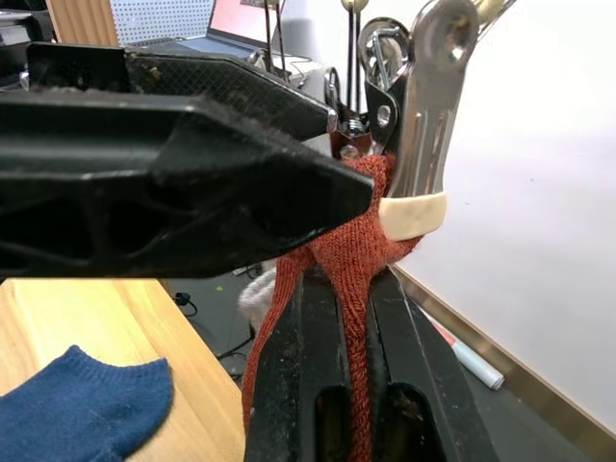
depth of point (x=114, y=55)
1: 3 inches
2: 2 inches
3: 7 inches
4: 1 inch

1: 3 inches

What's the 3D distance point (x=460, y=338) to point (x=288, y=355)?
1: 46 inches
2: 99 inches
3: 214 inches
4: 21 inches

1: 46 inches

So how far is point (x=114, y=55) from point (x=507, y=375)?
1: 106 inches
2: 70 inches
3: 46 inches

3: 46 inches

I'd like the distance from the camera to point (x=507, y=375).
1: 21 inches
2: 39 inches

2: 39 inches

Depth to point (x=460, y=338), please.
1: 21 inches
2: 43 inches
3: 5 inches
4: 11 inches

2: 43 inches

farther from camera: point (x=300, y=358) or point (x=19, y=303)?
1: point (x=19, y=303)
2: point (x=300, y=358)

1: point (x=19, y=303)

